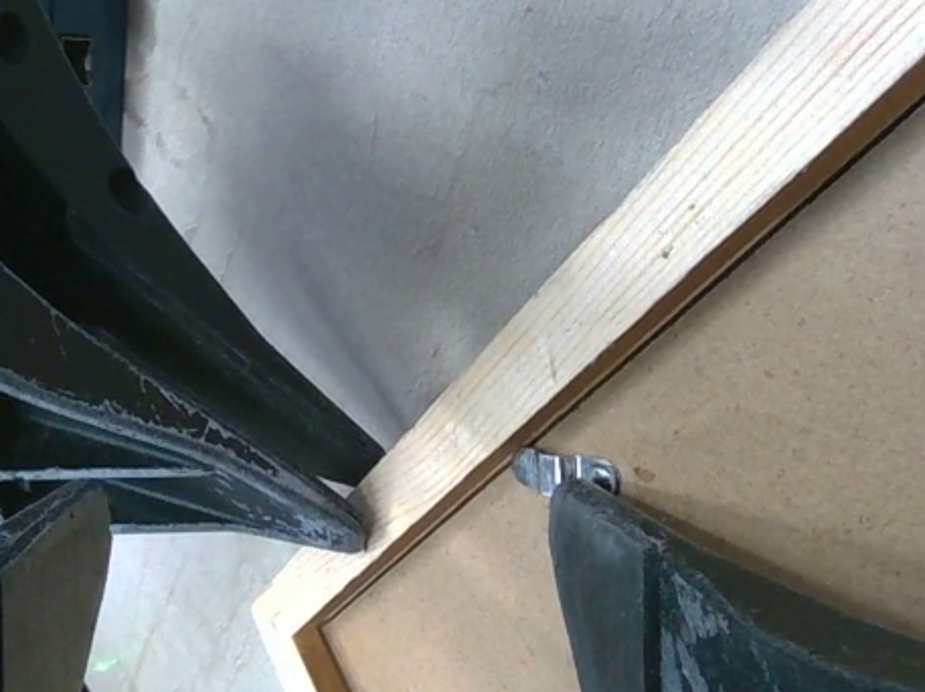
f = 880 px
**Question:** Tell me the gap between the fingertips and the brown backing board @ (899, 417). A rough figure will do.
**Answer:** The fingertips are 0.08 metres from the brown backing board @ (899, 417).

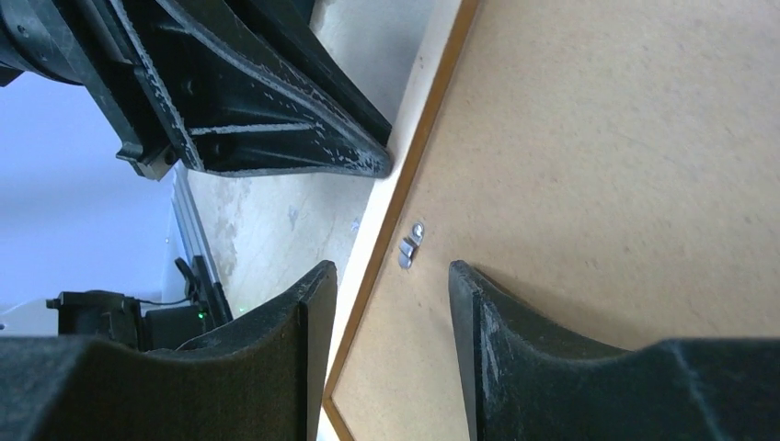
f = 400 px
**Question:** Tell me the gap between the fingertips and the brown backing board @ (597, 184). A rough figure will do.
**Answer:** The fingertips are 0.07 metres from the brown backing board @ (597, 184).

